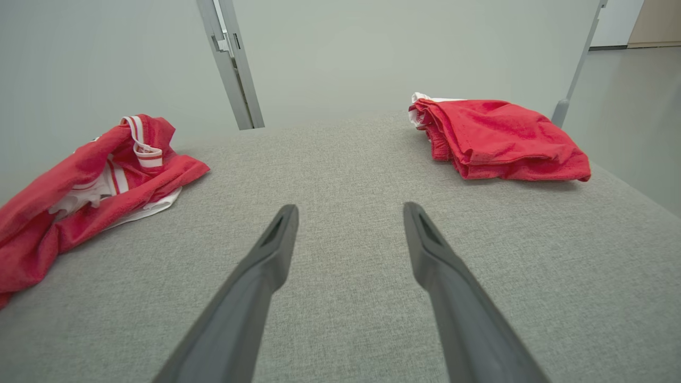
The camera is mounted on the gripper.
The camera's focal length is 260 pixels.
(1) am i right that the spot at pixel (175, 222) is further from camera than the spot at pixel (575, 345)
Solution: yes
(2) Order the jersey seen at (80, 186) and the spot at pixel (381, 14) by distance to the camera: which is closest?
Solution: the jersey seen at (80, 186)
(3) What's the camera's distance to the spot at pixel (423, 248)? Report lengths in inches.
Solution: ~3.3 inches
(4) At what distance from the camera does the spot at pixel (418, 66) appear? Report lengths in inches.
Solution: ~28.8 inches
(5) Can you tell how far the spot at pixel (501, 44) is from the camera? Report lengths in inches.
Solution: ~28.3 inches
